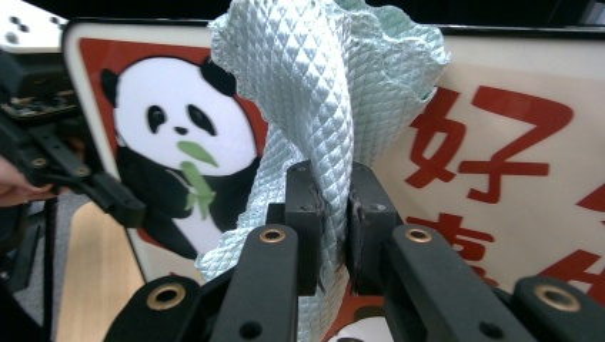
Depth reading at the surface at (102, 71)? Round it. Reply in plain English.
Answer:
The surface at (102, 71) has a depth from the camera of 6 inches.
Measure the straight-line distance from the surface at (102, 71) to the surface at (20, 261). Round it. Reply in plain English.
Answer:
Going straight from the surface at (102, 71) to the surface at (20, 261) covers 57 inches.
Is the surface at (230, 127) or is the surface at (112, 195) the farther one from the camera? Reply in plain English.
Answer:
Seen from the camera, of the surface at (230, 127) and the surface at (112, 195) the further one is the surface at (112, 195).
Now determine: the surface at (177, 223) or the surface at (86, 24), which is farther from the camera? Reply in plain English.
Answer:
Of the surface at (177, 223) and the surface at (86, 24), the camera is farther from the surface at (177, 223).
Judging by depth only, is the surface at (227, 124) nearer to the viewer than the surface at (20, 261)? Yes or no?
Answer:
Yes.
